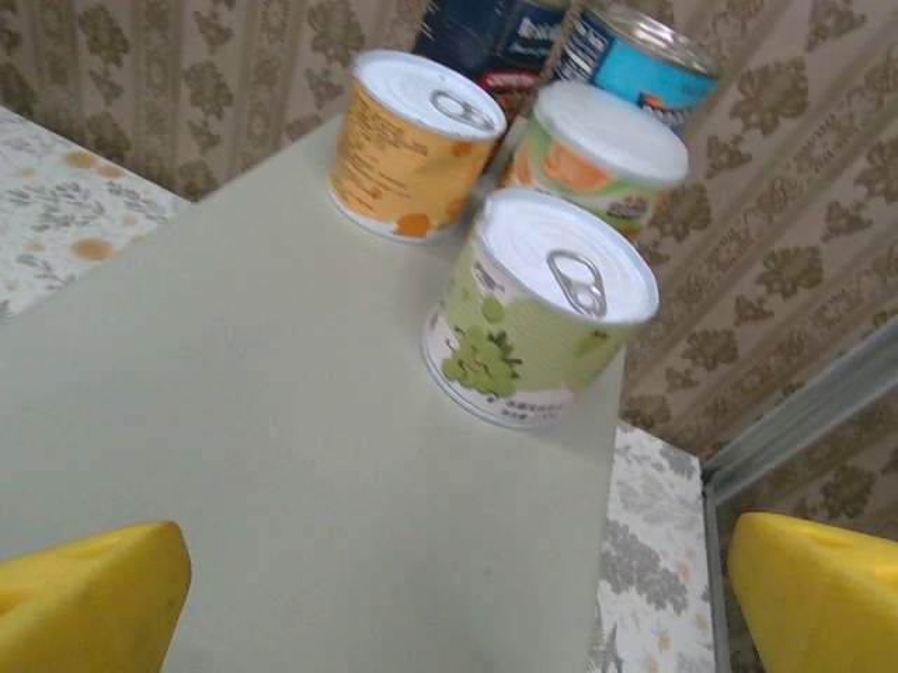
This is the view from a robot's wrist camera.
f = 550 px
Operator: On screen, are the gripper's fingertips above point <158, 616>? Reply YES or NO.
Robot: YES.
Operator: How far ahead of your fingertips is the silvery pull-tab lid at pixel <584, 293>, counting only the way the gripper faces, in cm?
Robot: 10.9cm.
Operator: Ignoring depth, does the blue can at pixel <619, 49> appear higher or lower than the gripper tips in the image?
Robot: Higher.
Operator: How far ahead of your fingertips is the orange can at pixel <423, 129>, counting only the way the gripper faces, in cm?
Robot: 18.0cm.
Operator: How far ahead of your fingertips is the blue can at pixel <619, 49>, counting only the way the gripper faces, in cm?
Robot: 23.2cm.
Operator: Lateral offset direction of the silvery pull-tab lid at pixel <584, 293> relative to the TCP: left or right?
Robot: Right.
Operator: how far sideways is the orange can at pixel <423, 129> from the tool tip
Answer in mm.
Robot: 13mm left.
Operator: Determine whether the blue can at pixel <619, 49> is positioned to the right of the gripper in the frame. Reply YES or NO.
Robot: YES.
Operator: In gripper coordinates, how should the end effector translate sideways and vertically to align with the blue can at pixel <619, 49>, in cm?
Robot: 8.3cm right and 8.6cm up.
